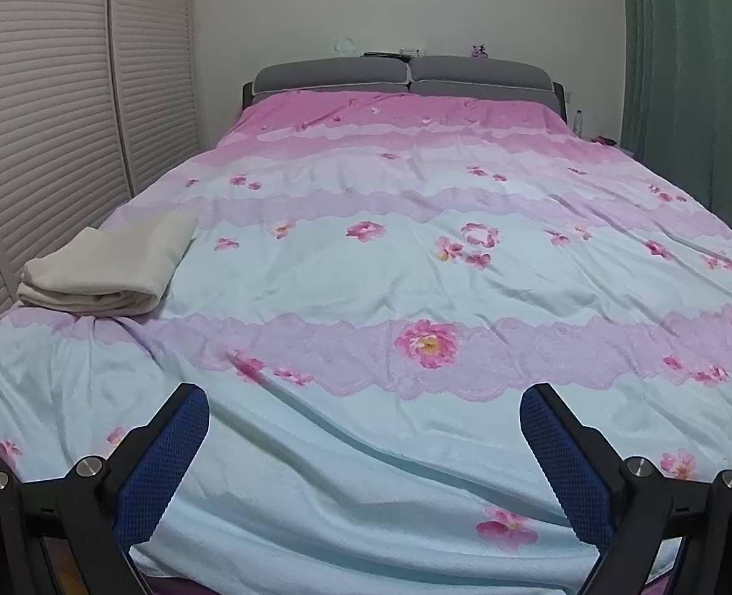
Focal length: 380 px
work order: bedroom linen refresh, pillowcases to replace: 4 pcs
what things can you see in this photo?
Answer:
a bed, floral bedspread, folded cloth, slatted doors, curtain, gripper fingers
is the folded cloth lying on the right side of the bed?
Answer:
no, it's on the left side
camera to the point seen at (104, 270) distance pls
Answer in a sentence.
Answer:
In camera coordinates, the point seen at (104, 270) has a depth of 51.1cm.
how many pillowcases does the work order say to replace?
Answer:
4 pcs
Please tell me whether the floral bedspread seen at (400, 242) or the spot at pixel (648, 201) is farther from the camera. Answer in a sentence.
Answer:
Depth comparison of the floral bedspread seen at (400, 242) and the spot at pixel (648, 201): the farther is the spot at pixel (648, 201).
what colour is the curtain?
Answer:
the curtain is a muted green.
